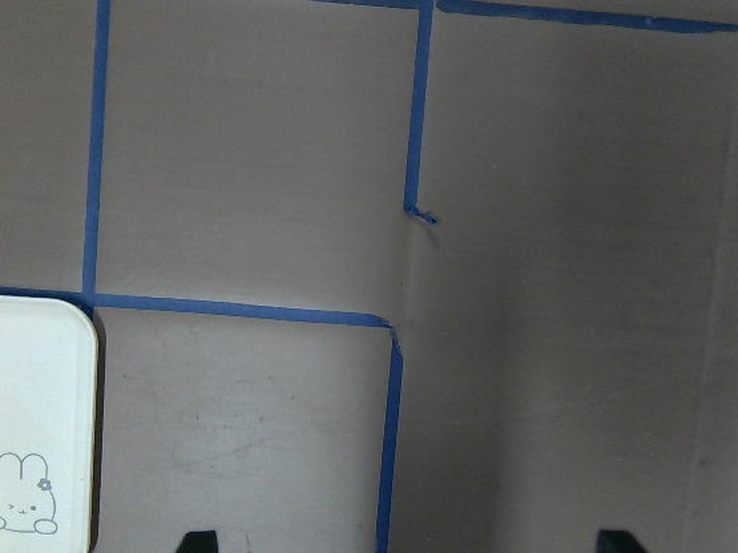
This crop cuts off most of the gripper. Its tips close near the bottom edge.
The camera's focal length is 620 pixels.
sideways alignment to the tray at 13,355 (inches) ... left: 11.2
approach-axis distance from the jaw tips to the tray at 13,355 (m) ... 0.313
